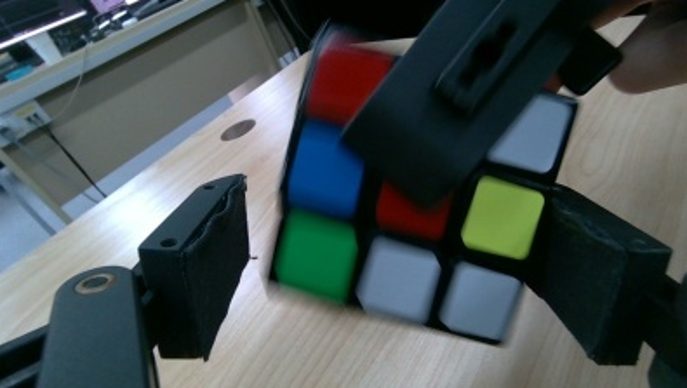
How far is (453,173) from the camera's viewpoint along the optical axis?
0.070 m

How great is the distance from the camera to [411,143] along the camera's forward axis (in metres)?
0.071

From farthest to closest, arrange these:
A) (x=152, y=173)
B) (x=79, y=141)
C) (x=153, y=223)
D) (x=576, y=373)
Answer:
1. (x=79, y=141)
2. (x=152, y=173)
3. (x=153, y=223)
4. (x=576, y=373)

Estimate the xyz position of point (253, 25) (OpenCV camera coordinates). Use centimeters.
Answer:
(-42.6, -79.6, 176.9)

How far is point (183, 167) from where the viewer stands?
0.450 m

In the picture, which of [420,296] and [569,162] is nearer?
[420,296]

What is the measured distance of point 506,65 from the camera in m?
0.067

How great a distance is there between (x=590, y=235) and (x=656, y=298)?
0.053 feet

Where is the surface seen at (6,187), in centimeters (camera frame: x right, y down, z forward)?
(-121.5, -2.5, 133.8)

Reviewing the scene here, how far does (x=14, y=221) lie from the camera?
7.436 feet

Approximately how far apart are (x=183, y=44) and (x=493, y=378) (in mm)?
1720

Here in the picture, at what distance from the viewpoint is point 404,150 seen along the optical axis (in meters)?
0.071

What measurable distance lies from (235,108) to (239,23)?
1.383m

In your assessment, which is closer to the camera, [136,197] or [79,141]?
[136,197]

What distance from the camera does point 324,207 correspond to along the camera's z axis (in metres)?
0.080

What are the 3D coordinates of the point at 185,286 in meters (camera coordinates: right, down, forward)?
(-0.031, 0.018, 0.074)

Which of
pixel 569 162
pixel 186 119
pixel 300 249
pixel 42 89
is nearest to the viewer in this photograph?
pixel 300 249

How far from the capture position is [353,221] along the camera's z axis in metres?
0.081

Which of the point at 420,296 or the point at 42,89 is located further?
the point at 42,89

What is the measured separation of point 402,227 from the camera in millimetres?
80

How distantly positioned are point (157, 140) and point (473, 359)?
1647mm

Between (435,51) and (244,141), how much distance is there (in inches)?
15.90

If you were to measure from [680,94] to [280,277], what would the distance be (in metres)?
0.322
